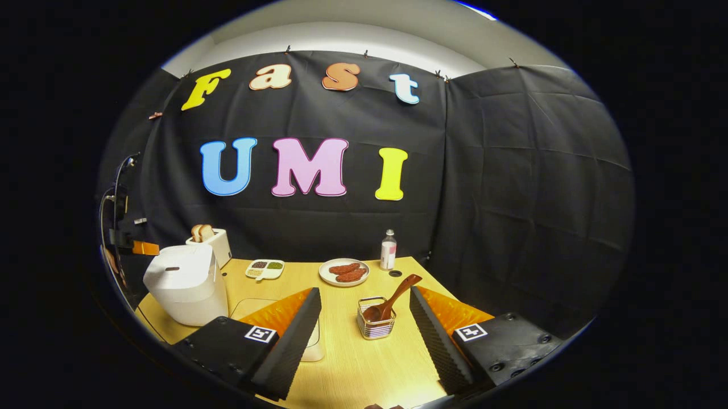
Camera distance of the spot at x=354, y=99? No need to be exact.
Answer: 32 in
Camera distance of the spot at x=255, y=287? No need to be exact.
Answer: 21 in
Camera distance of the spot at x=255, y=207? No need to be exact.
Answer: 30 in
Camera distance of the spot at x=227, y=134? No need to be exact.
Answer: 24 in
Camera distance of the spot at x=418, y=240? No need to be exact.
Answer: 43 in
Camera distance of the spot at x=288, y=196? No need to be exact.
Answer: 32 in
